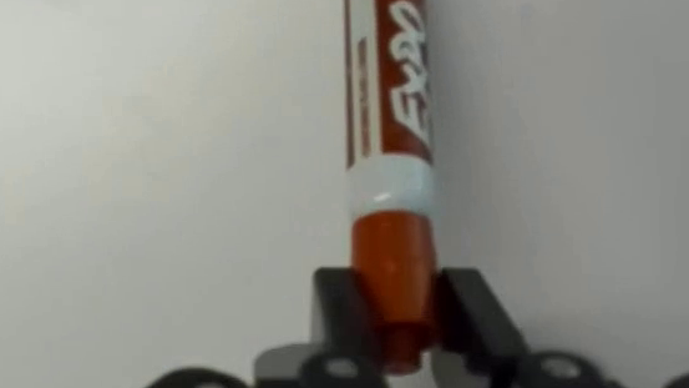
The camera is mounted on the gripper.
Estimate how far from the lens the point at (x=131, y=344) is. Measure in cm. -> 22 cm
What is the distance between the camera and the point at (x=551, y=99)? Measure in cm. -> 23 cm
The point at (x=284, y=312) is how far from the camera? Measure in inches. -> 9 in
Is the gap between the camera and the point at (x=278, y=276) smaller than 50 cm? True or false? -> true
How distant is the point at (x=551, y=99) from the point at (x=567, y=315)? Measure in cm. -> 5 cm
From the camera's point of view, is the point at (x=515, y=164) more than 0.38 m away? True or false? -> false
